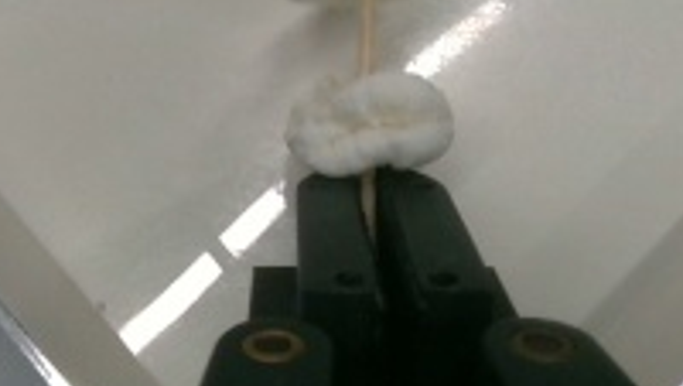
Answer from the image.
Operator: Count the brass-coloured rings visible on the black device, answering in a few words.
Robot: Two rings
Operator: Estimate the distance that separates point (602, 32) and the thin wooden skewer at (367, 39). Give it in centimeters. Return JSON.
Robot: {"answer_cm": 4.4}
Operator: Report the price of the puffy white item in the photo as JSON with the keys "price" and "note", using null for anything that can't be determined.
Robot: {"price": null, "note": "The price can't be told from the photo."}
Operator: Depth of point (602, 32) from the viewer (centimeters)? Return JSON.
Robot: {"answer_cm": 13.1}
Operator: What distance separates the thin wooden skewer at (367, 39) from the camera (centimeters)? Return JSON.
Robot: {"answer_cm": 11.5}
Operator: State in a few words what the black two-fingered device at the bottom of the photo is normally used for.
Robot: Gripping and holding objects
